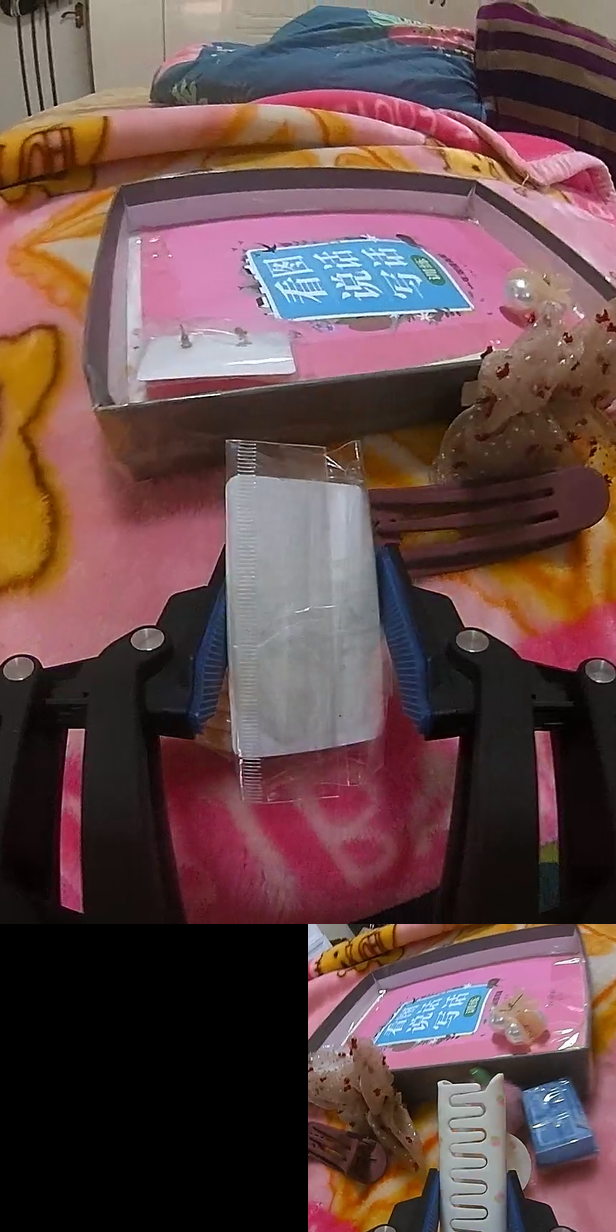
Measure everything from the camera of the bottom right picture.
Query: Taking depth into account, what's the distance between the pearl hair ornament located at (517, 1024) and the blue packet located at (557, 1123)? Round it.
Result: The real-world distance between the pearl hair ornament located at (517, 1024) and the blue packet located at (557, 1123) is approximately 0.09 meters.
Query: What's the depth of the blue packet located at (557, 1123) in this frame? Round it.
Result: The camera sees the blue packet located at (557, 1123) at a depth of 0.14 meters.
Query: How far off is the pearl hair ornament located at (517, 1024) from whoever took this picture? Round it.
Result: The pearl hair ornament located at (517, 1024) is at a depth of 0.20 meters.
